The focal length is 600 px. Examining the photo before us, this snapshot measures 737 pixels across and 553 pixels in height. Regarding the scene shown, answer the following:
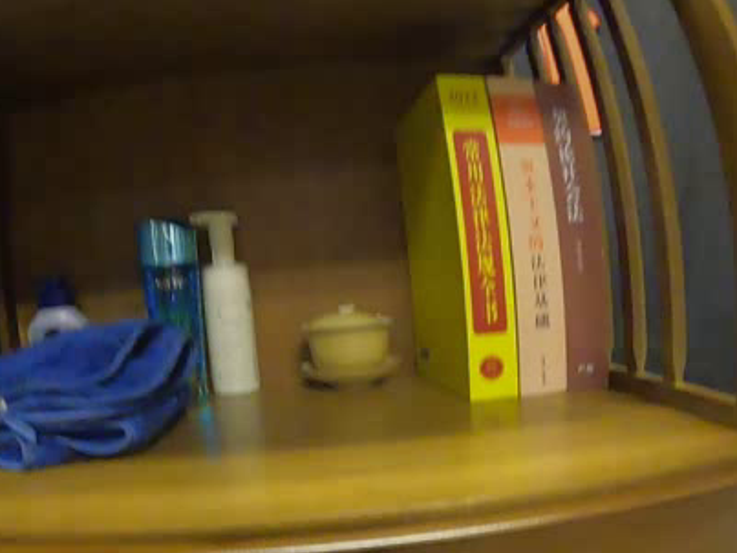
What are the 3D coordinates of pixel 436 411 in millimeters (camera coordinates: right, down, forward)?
(49, 106, 409)

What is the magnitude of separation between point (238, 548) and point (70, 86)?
1.906 ft

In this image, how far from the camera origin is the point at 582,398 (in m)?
0.42

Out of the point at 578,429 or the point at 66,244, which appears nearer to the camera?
the point at 578,429

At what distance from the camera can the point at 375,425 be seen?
380mm

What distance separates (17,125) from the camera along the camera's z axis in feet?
1.92

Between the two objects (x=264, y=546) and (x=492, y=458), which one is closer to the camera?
(x=264, y=546)

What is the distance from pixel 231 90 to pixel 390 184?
0.21 metres

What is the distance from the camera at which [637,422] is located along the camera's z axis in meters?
0.34

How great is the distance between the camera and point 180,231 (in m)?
0.52

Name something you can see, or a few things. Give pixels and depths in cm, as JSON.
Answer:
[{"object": "small lidded cup", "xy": [348, 343], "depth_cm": 51.3}, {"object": "folded blue towel", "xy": [61, 394], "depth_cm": 32.5}, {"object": "white pump bottle", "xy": [225, 304], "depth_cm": 53.0}]

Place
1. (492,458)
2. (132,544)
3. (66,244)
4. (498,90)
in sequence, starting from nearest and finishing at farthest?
(132,544), (492,458), (498,90), (66,244)

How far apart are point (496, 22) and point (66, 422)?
551 mm

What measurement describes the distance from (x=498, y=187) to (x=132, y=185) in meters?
0.38

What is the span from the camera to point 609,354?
452 mm

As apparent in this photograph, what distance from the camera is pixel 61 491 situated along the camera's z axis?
0.26 m

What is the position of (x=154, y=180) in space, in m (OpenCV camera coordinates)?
(-0.219, -0.123, 0.598)

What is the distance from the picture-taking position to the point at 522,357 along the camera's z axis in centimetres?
44.1
